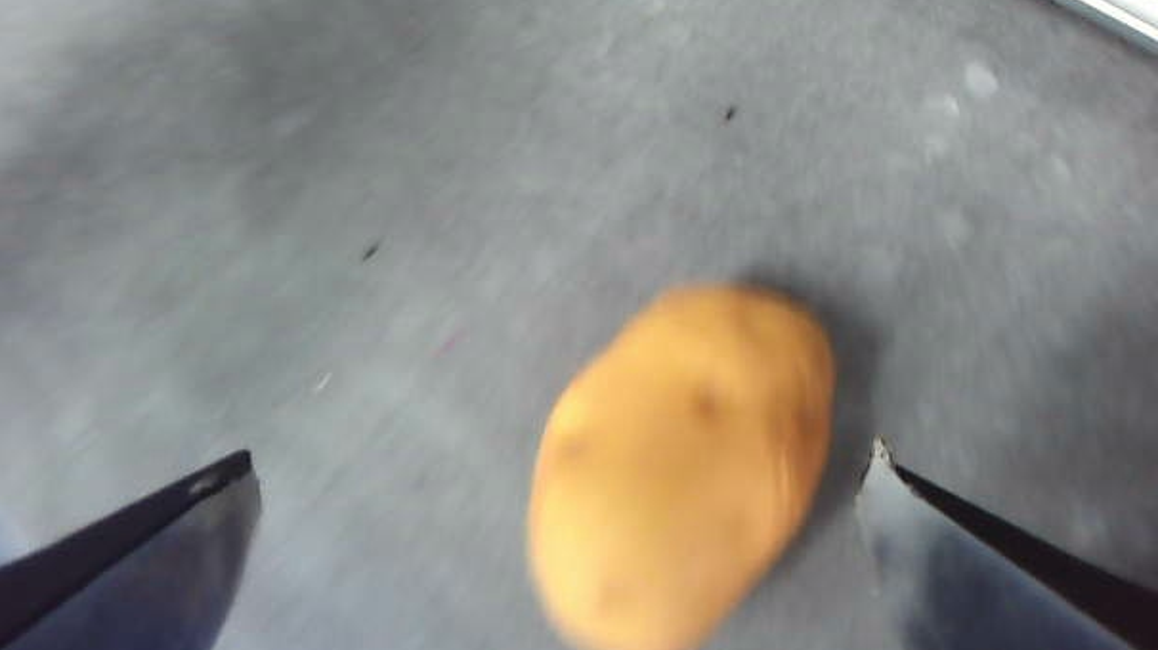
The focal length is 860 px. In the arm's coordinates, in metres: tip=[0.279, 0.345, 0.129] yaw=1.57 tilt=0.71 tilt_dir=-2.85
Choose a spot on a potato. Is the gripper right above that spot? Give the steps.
Potato: pixel (681, 469)
Where the gripper would land: (621, 505)
Gap right in the picture ≈ 0.014 m
Gap up in the picture ≈ 0.007 m
Picture right, in the arm's axes = (cos(yaw), sin(yaw)) = (cos(1.57), sin(1.57)) = (0.001, 1.000)
Picture up, in the arm's axes = (-sin(yaw), cos(yaw)) = (-1.000, 0.001)
Move = gap right × picture right + gap up × picture up = 0.014 × (0.001, 1.000) + 0.007 × (-1.000, 0.001) = (-0.007, 0.014) m
Target = tip + move = (0.279, 0.345) + (-0.007, 0.014) = (0.272, 0.359) m
Length of the move = √((-0.007)² + 0.014²) = 0.016 m
Lined up (within 0.02 m)? 0.016 < 0.02, so yes
